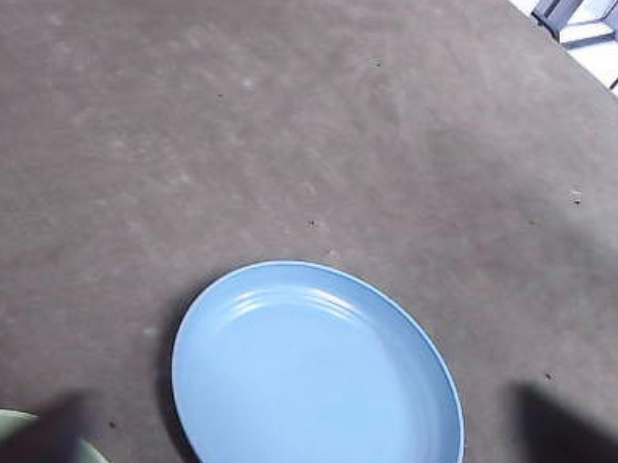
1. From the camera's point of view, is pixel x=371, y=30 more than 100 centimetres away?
nope
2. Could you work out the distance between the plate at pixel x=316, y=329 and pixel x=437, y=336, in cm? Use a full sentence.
Taking depth into account, the plate at pixel x=316, y=329 and pixel x=437, y=336 are 11.1 centimetres apart.
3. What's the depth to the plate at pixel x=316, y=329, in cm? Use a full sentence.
The distance from the camera to the plate at pixel x=316, y=329 is 51.3 centimetres.
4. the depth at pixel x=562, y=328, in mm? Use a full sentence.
Pixel x=562, y=328 is at a depth of 631 millimetres.
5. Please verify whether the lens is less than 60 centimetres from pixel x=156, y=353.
yep
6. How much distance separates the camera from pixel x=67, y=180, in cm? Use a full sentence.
The camera is separated from pixel x=67, y=180 by 52.7 centimetres.
